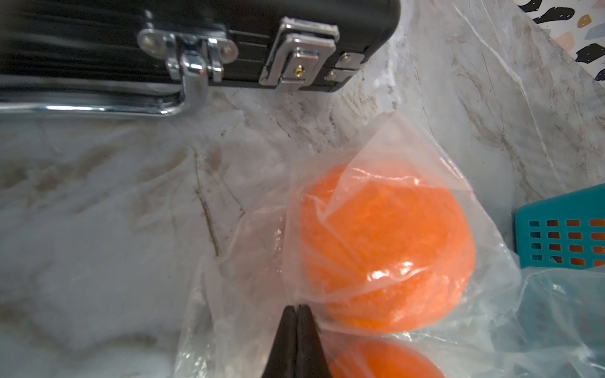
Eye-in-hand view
I want to touch the chrome handle. How should I move, in my own frame? No need to be exact. 95 mm to the left / 81 mm up / 34 mm forward
